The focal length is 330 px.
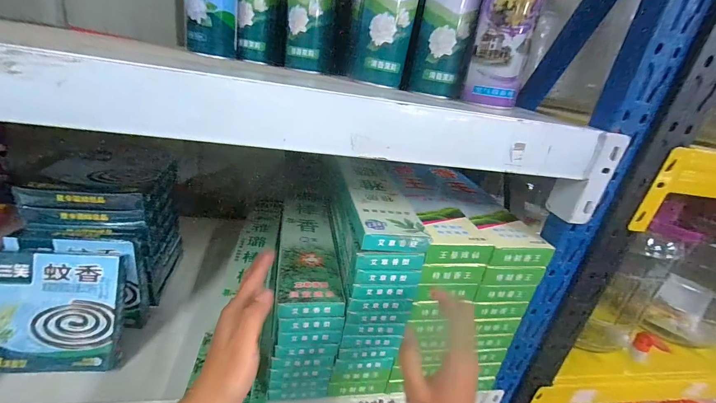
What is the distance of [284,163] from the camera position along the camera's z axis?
2.430 ft

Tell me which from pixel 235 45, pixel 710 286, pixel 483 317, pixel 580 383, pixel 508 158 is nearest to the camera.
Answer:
pixel 508 158

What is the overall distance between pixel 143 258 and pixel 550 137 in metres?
0.502

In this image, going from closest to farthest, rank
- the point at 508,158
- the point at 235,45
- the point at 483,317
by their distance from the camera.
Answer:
the point at 508,158 < the point at 483,317 < the point at 235,45

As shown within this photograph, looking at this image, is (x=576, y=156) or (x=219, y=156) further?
(x=219, y=156)

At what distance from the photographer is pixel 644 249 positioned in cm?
49.4

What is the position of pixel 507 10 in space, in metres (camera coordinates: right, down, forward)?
(0.156, -0.199, 0.339)

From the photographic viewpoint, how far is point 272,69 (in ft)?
1.558

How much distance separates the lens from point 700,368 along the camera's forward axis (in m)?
0.567

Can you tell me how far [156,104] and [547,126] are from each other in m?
0.387

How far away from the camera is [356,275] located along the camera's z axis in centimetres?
32.6

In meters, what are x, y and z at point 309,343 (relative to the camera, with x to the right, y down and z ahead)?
(-0.054, 0.157, 0.360)

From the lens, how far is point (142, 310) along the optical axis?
44.1 centimetres

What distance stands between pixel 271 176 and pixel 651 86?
637 millimetres

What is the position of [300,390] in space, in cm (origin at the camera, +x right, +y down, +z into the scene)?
(-6.8, 22.5, 38.7)

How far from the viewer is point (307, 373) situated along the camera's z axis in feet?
1.248

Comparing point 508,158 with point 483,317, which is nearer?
point 508,158

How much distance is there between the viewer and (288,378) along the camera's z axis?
0.377 metres

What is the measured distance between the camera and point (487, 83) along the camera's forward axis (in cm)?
37.3

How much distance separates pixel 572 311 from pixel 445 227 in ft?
0.713

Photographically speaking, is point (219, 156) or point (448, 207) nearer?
point (448, 207)

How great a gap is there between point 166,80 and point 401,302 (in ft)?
1.107

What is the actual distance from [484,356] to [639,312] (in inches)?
11.77
